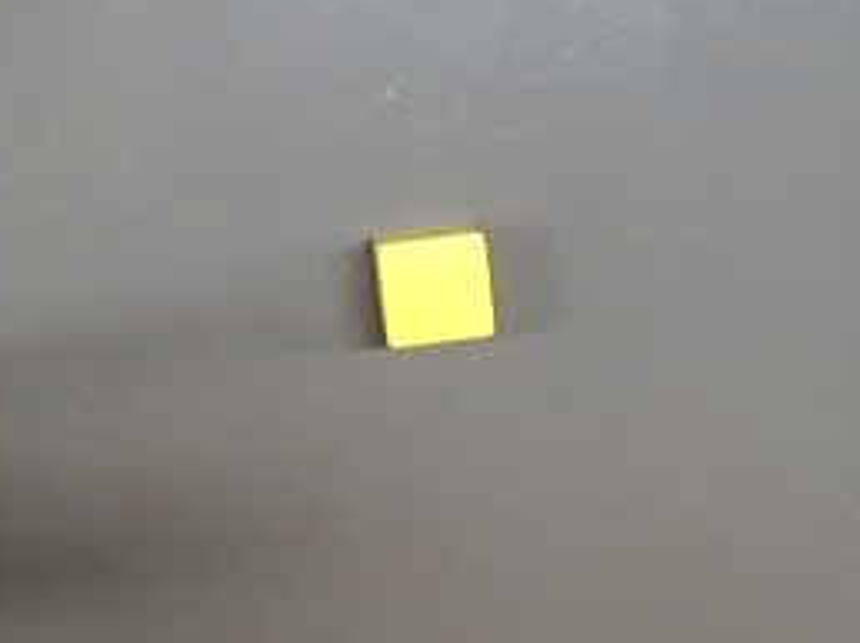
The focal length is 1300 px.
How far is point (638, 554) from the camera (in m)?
0.672
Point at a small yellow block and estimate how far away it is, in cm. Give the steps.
Pixel: (435, 291)
Edge pixels: (428, 232), (442, 341)
Size in the image = sqrt((442 - 428)^2 + (341 - 232)^2) = 110 px
Physical size ≈ 5.2 cm
Distance from the camera = focal length * physical size / size in the image = 1300 * 5.2 / 110 = 61.5 cm
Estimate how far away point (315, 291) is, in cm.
64.5
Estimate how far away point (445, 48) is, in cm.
62.4
